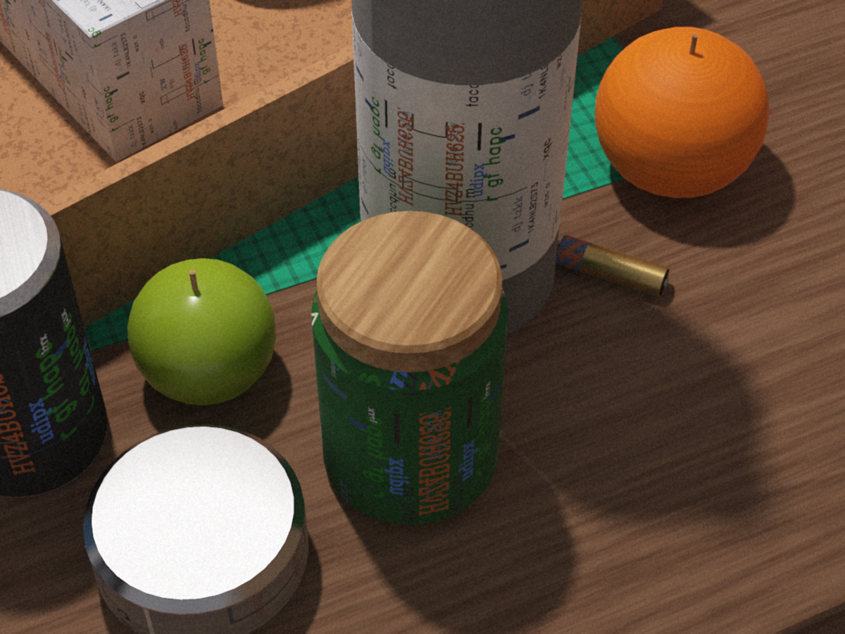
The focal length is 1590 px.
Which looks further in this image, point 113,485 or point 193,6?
point 193,6

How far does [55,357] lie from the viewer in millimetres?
599

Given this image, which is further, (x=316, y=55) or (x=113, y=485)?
(x=316, y=55)

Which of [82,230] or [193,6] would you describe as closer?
[82,230]

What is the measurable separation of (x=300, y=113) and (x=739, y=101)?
0.196 meters

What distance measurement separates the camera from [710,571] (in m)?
0.632

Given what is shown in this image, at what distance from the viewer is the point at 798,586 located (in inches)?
24.74

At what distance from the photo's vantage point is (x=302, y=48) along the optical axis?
81.9 centimetres

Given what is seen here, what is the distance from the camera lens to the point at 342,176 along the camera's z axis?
2.489 feet

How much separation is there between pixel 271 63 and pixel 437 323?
29.6 cm

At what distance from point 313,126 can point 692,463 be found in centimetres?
22.6

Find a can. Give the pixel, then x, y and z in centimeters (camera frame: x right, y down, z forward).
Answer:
(197, 532), at (-8.5, 8.2, 60.3)

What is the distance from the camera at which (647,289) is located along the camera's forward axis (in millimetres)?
714

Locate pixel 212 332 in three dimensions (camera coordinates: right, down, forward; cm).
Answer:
(-8.5, 0.6, 64.2)

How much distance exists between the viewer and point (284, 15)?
83.5 centimetres

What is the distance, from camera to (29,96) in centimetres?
79.6

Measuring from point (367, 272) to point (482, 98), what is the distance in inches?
3.07

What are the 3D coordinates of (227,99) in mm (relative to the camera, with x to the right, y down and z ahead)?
(-97, -109, 795)
